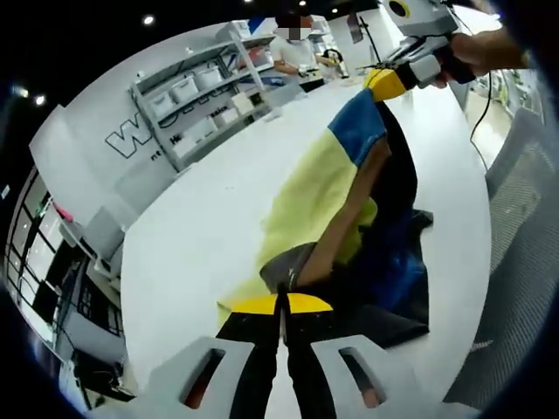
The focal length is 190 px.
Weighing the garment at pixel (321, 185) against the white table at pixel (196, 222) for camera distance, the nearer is the garment.
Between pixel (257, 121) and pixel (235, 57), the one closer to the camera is pixel (257, 121).
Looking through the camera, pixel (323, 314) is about 7.5 cm away.
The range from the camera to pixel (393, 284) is 15.8 cm.
